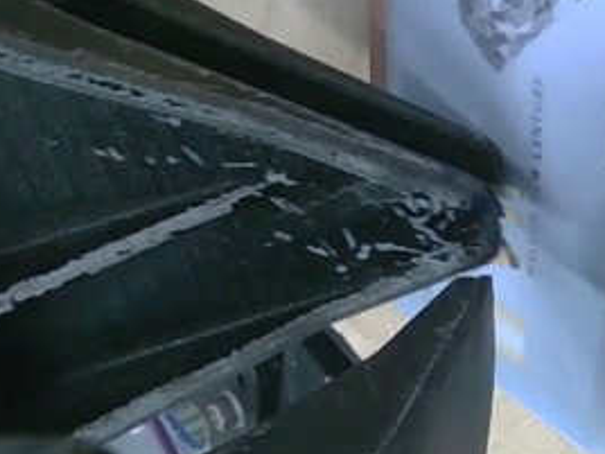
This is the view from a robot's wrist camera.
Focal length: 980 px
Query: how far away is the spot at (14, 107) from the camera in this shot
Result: About 13.4 cm.
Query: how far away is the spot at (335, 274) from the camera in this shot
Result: About 14.7 cm.
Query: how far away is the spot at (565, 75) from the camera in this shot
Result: About 13.8 cm.
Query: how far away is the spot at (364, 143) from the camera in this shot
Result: About 13.9 cm.
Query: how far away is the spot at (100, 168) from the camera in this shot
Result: About 13.9 cm.
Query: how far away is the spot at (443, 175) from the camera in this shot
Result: About 14.2 cm.
